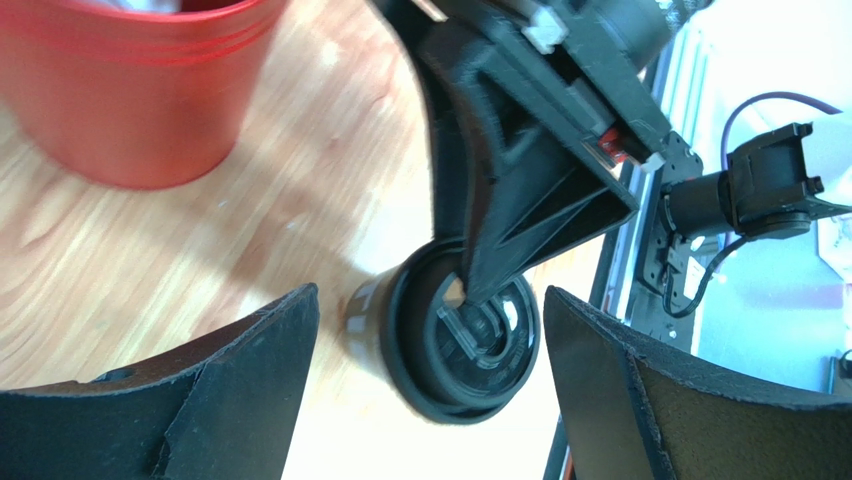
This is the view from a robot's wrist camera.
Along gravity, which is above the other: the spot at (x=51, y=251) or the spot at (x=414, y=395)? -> the spot at (x=414, y=395)
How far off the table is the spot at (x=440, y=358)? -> roughly 11.0 centimetres
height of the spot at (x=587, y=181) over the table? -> roughly 17.1 centimetres
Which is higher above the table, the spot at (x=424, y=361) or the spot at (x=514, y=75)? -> the spot at (x=514, y=75)
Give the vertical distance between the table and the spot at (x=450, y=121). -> roughly 13.4 centimetres
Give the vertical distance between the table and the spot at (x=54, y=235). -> roughly 0.0 centimetres
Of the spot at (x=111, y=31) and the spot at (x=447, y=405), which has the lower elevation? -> the spot at (x=447, y=405)
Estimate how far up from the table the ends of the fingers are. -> roughly 13.8 centimetres
